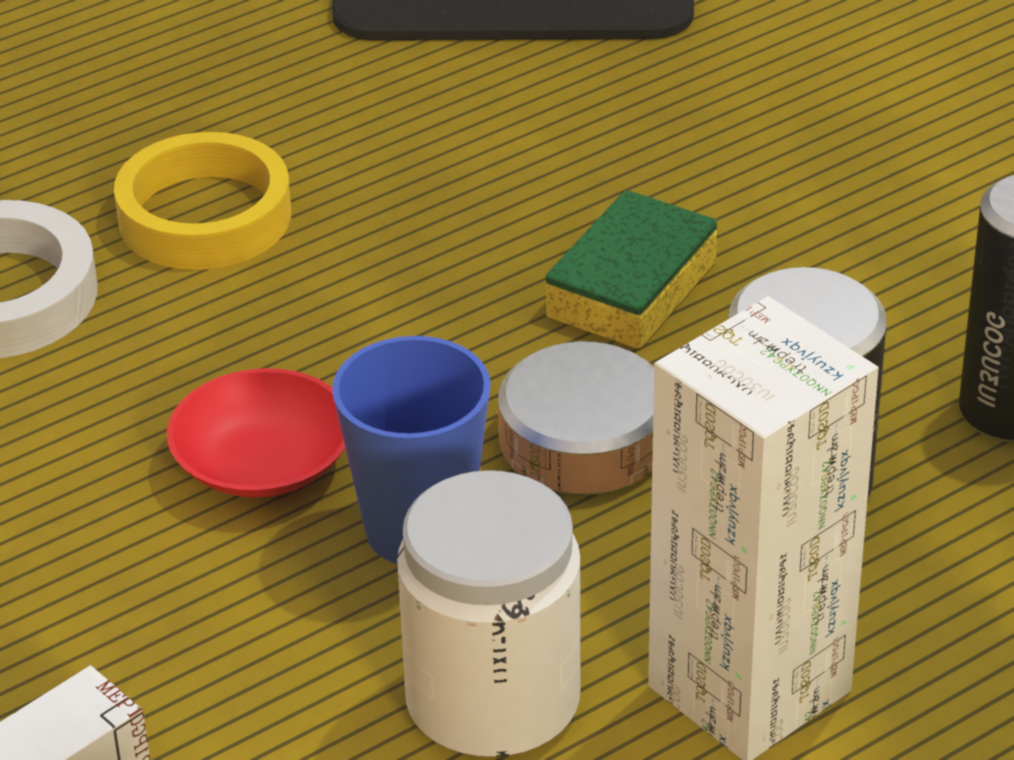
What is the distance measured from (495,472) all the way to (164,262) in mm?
363

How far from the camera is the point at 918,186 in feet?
5.259

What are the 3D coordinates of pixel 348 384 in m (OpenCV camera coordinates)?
(-0.075, 0.002, 1.351)

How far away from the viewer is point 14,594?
1.365 metres

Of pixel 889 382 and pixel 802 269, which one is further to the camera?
pixel 889 382

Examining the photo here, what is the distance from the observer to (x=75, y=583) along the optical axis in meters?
1.370

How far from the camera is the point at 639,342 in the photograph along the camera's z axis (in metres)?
1.493

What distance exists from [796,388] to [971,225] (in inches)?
17.10

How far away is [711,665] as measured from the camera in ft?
4.131

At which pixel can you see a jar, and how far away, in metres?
[490, 613], 1.219 metres

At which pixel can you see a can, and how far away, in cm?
(579, 417), 140.3 cm

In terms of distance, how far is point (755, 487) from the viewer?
3.839 ft

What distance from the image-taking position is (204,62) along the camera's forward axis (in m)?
1.712

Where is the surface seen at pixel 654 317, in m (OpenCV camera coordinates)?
(0.077, -0.033, 1.498)

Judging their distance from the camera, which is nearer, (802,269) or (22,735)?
(22,735)

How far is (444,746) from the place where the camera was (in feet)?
4.191

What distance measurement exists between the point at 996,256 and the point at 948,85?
0.333 metres

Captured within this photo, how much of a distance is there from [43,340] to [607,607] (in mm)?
354
